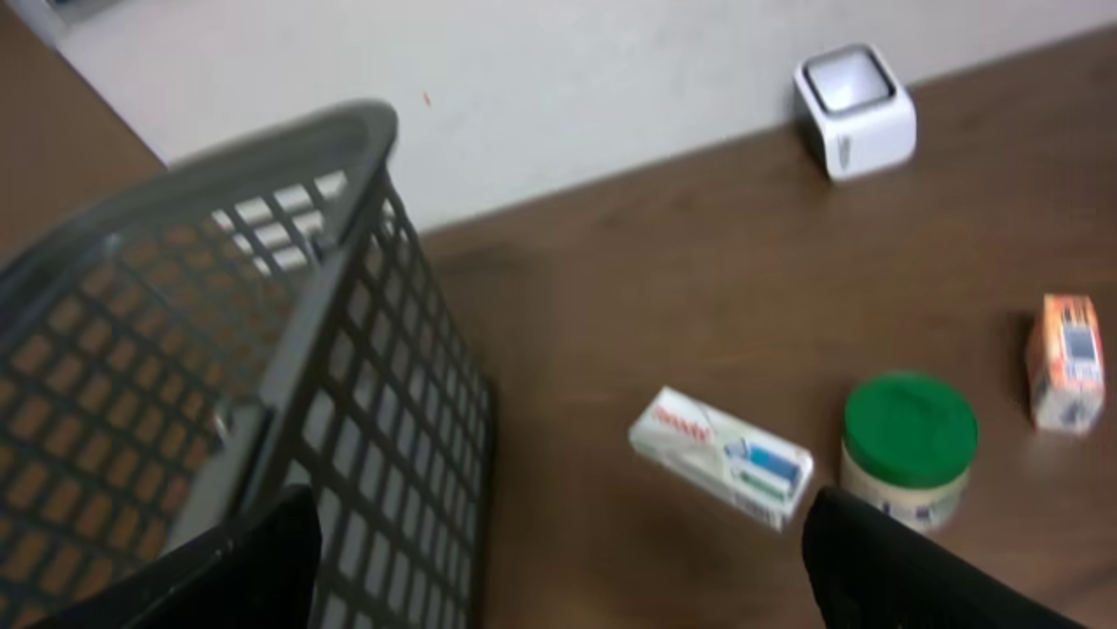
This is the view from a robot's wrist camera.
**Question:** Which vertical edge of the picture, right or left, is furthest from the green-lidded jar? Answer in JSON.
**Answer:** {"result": "left"}

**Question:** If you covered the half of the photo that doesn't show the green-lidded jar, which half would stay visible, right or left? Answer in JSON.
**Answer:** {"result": "right"}

